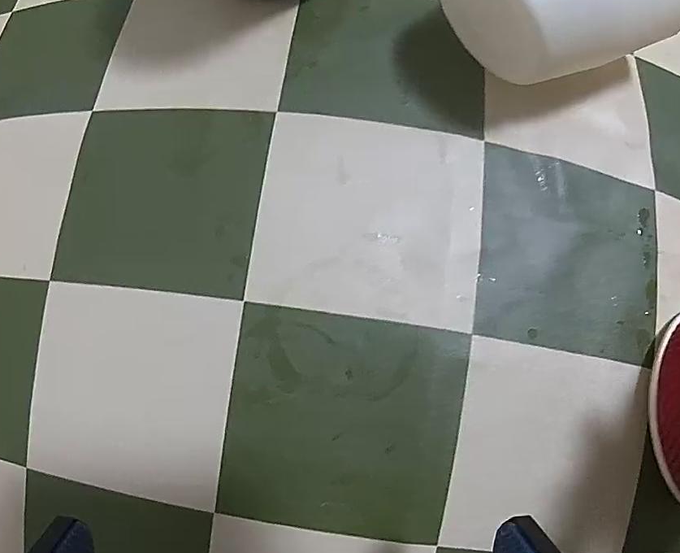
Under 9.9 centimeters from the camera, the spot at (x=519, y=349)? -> no
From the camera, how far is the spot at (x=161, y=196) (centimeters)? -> approximately 17.8 centimeters
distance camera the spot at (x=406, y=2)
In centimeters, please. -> approximately 19.8 centimeters
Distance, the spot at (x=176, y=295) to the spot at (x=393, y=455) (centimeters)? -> approximately 9.3 centimeters
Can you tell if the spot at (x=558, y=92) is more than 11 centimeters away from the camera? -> yes
